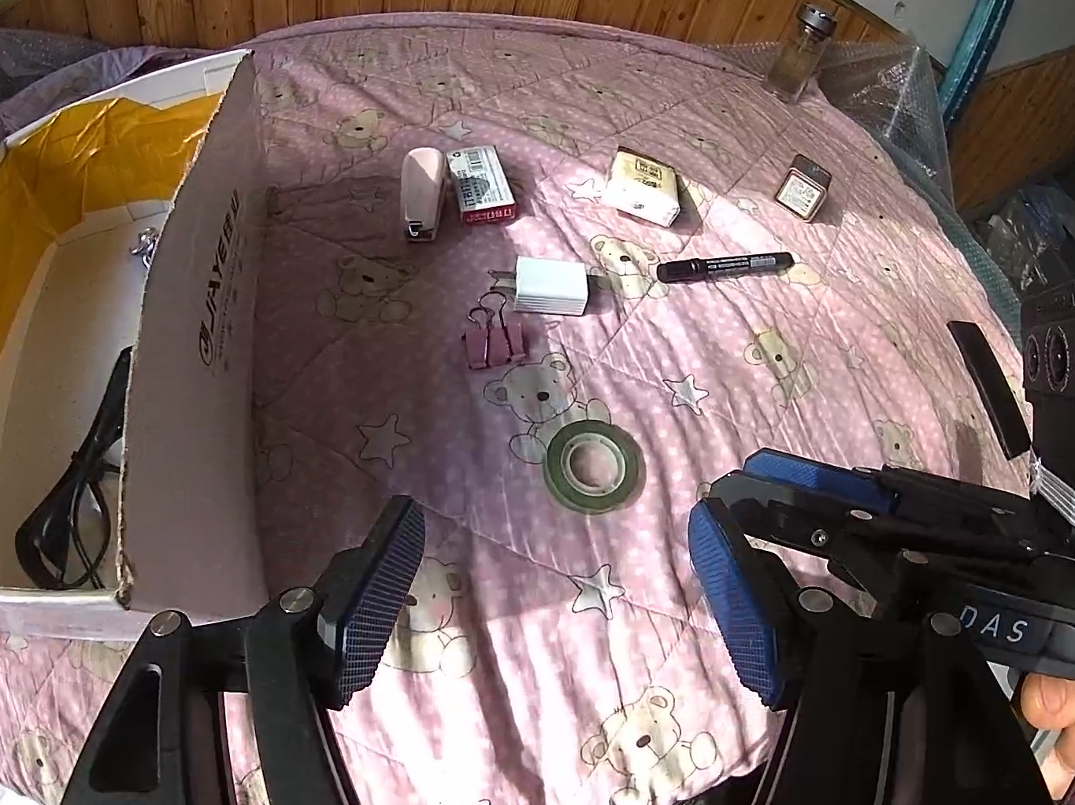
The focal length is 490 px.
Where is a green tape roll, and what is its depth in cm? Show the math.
Pixel: (594, 465)
Edges: (543, 469), (644, 464)
Apparent span = sqrt((644 - 543)**2 + (469 - 464)**2) = 101 px
True span ~ 5.4 cm
Depth = focal length * true span / apparent span = 490 * 5.4 / 101 = 26.2 cm
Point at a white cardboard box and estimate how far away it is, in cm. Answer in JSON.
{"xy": [194, 331], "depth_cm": 14.4}
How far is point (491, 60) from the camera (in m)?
0.475
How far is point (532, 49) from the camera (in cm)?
51.5
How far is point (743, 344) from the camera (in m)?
0.315
